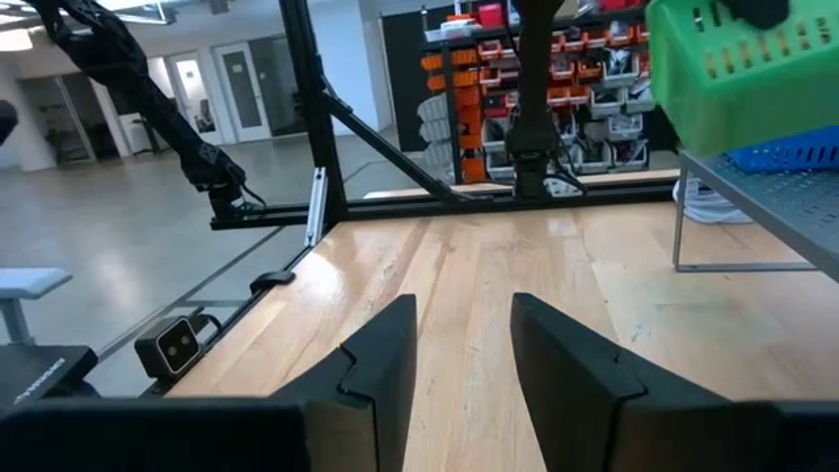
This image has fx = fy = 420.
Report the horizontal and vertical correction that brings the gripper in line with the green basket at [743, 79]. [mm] 140 mm right, 56 mm up
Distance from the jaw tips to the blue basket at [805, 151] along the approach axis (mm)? 246 mm
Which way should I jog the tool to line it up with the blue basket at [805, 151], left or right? Right
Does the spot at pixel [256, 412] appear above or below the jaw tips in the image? Below
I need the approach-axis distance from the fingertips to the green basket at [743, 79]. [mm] 115 mm
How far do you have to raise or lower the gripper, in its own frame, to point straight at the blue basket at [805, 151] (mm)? 2 mm up
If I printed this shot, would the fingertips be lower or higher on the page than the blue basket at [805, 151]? Lower
